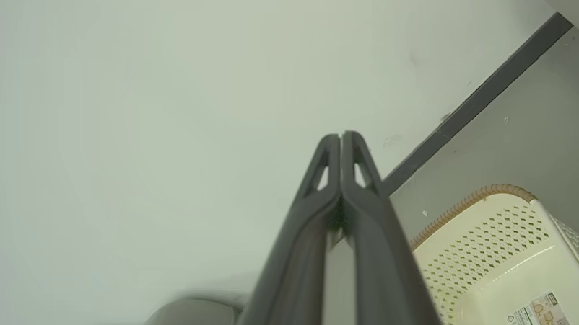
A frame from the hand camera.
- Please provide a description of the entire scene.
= A gripper with two dark grey fingers extends upward from the bottom of the view, with its fingertips close together. Behind it is a large, plain, pale surface, bordered by a dark diagonal strip with a greyer area beyond it. A cream-coloured basket with small holes and a brown rim is partly visible at the lower right, and a rounded grey object appears at the bottom left of the gripper.
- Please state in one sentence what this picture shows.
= The picture shows the dark fingers of a gripper in front of a pale surface, with a cream-coloured perforated basket at the lower right.
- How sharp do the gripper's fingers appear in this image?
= Somewhat blurred and out of focus
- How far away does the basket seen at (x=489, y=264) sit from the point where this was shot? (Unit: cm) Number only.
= 52.2
